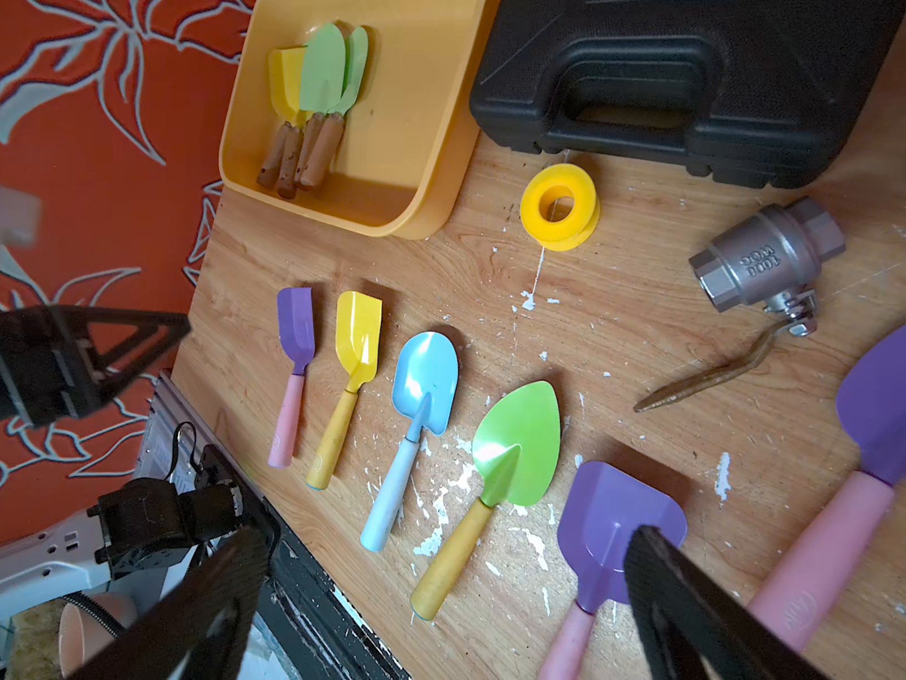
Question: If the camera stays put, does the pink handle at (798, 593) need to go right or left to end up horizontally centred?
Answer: left

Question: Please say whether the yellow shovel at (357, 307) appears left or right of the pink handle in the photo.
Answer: left

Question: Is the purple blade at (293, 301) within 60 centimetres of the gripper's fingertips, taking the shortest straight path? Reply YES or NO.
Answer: YES

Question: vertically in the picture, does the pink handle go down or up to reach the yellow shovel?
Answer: up

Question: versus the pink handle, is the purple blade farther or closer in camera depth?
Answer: farther

